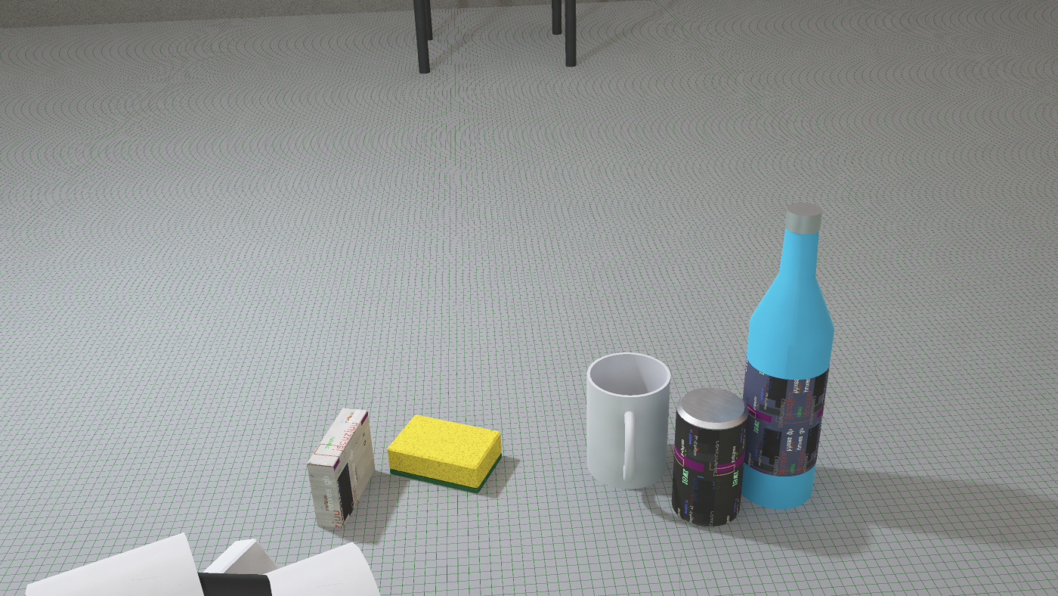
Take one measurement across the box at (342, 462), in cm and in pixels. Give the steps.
Real span ≈ 10.9 cm
Opposite edges: (315, 513), (368, 416)
Apparent span = √((368 − 315)² + (513 − 416)²) = 111 px
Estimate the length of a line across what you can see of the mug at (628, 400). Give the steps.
Real span ≈ 14.3 cm
Opposite edges: (628, 352), (628, 488)
Apparent span = 488 − 352 = 136 px
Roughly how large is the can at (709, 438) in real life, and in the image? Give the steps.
Real span ≈ 13.2 cm
Opposite edges: (703, 526), (714, 388)
Apparent span = √((714 − 703)² + (526 − 388)²) = 138 px
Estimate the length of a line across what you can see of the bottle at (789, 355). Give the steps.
Real span ≈ 7.3 cm
Opposite edges: (748, 351), (829, 360)
Apparent span = √((829 − 748)² + (360 − 351)²) = 81 px
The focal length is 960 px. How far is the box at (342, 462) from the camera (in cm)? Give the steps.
Distance = focal length × real span ÷ apparent span = 960 × 10.9 ÷ 111 = 94.3 cm
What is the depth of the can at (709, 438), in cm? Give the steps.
Distance = focal length × real span ÷ apparent span = 960 × 13.2 ÷ 138 = 91.8 cm
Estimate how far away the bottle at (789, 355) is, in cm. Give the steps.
Distance = focal length × real span ÷ apparent span = 960 × 7.3 ÷ 81 = 86.5 cm
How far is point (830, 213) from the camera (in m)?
1.581
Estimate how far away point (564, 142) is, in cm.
194.3
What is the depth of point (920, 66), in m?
2.379
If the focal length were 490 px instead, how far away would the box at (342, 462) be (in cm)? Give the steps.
Distance = focal length × real span ÷ apparent span = 490 × 10.9 ÷ 111 = 48.1 cm
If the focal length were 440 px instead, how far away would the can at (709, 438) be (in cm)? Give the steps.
Distance = focal length × real span ÷ apparent span = 440 × 13.2 ÷ 138 = 42.1 cm
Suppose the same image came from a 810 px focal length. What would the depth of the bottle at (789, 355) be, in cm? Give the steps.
Distance = focal length × real span ÷ apparent span = 810 × 7.3 ÷ 81 = 73.0 cm
